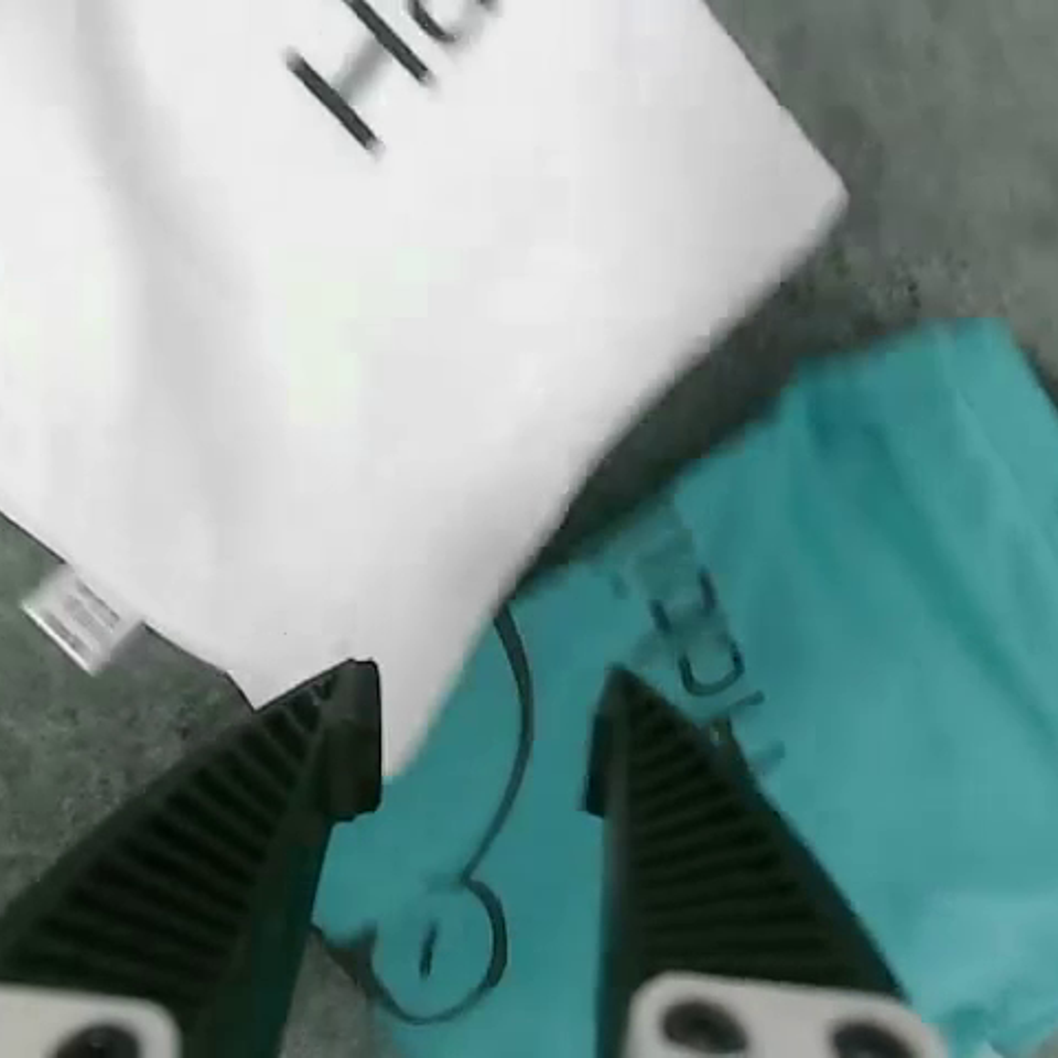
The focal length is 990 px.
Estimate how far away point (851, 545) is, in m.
0.19
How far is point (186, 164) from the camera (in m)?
0.16
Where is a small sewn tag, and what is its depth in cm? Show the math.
Pixel: (78, 616)
Edges: (46, 579), (116, 649)
Size in the image = √((116 − 46)² + (649 − 579)²) = 99 px
Physical size ≈ 1.7 cm
Depth = focal length × physical size ÷ size in the image = 990 × 1.7 ÷ 99 = 17.0 cm
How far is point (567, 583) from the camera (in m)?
0.18
